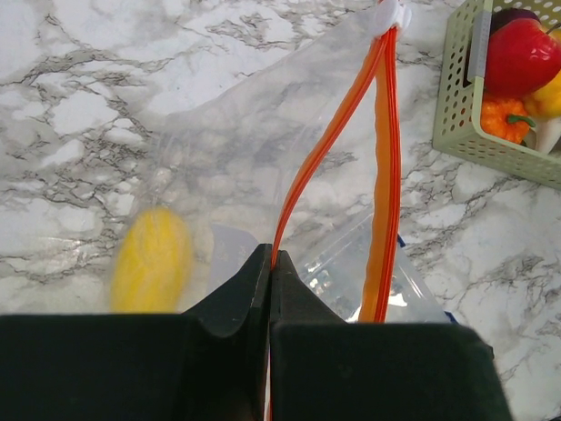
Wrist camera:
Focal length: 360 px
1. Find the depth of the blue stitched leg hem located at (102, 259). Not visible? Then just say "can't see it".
can't see it
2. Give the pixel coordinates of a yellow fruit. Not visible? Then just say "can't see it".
(152, 259)
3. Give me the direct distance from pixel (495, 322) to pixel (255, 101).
Approx. 16.0 in
